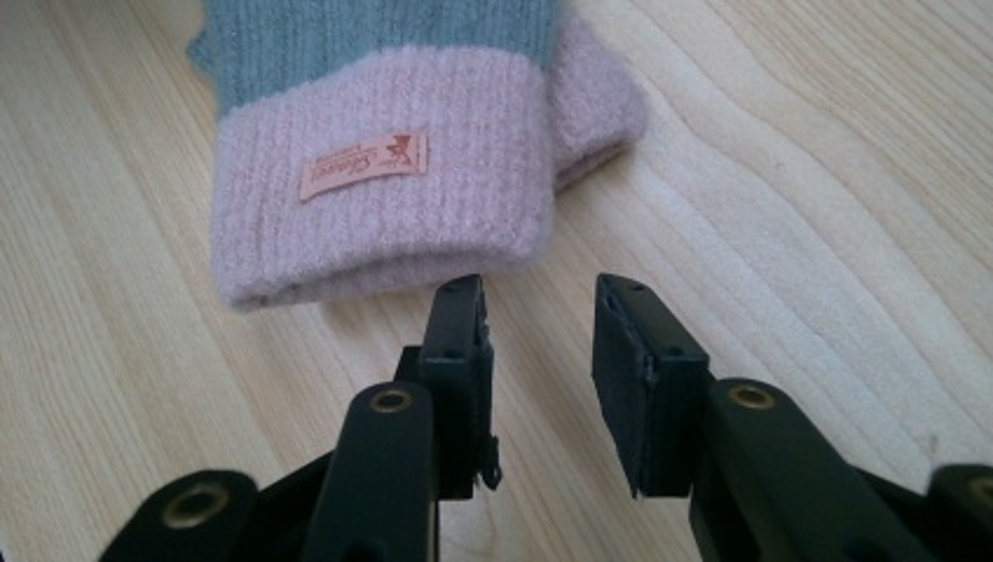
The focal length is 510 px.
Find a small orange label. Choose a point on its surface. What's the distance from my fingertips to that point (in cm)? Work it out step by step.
Where the fingertips would meet: pixel (535, 319), depth ~ 11.2 cm
Small orange label: pixel (364, 167), depth ~ 10.8 cm
Forward = object depth - fingertip depth = 10.8 - 11.2 = -0.4 cm
Right of the fingertips ~ -3.7 cm
Down from the fingertips ~ -3.3 cm
Distance = sqrt(forward**2 + right**2 + down**2) = sqrt((-0.4)**2 + (-3.7)**2 + (-3.3)**2) = 5.0 cm
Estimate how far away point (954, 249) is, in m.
0.128
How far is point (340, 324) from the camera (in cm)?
14.1
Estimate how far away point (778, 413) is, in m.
0.065
